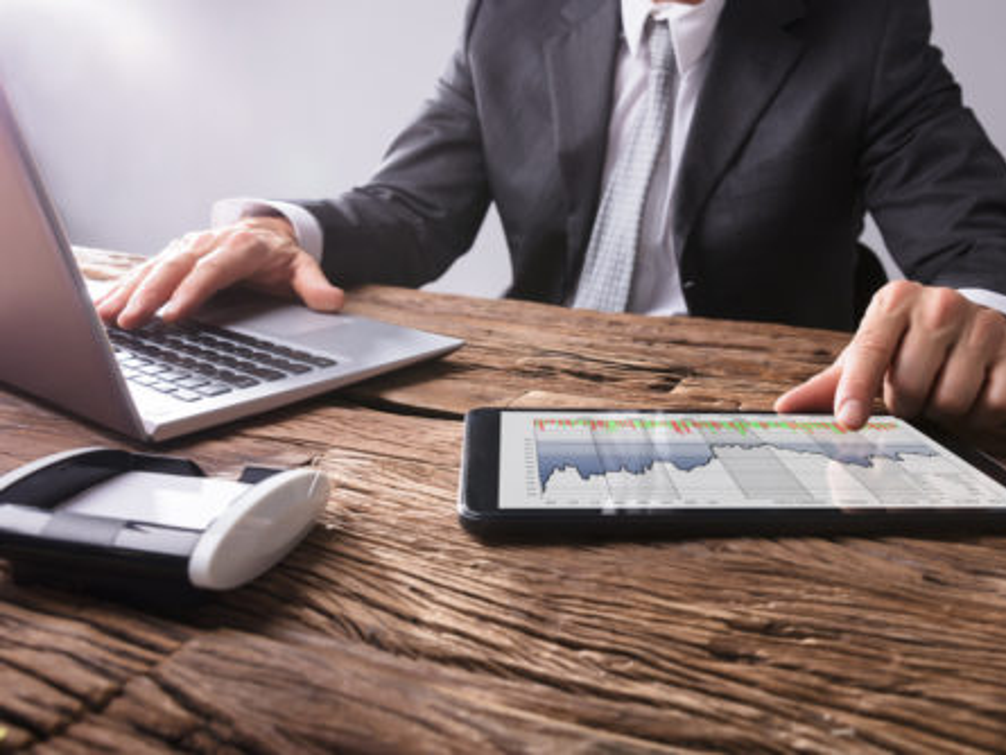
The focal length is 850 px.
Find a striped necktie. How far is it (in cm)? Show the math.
Position in the image: (629, 188)
Opposite edges: (597, 308), (665, 21)
Span in pixels = √((665 − 597)² + (308 − 21)²) = 295 px
Physical span ≈ 29.7 cm
Distance from the camera = focal length × physical span ÷ span in pixels = 850 × 29.7 ÷ 295 = 85.6 cm
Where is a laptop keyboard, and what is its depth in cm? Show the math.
Position in the image: (204, 360)
Opposite edges: (114, 351), (333, 365)
Span in pixels = √((333 − 114)² + (365 − 351)²) = 219 px
Physical span ≈ 10.6 cm
Distance from the camera = focal length × physical span ÷ span in pixels = 850 × 10.6 ÷ 219 = 41.1 cm
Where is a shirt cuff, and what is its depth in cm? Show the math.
Position in the image: (272, 209)
Opposite edges: (213, 204), (319, 233)
Span in pixels = √((319 − 213)² + (233 − 204)²) = 110 px
Physical span ≈ 8.1 cm
Distance from the camera = focal length × physical span ÷ span in pixels = 850 × 8.1 ÷ 110 = 62.6 cm
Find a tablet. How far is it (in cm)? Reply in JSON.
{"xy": [731, 478], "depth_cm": 31.9}
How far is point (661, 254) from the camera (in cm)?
86.9
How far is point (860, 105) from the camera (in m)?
0.775
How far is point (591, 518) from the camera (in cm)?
28.9
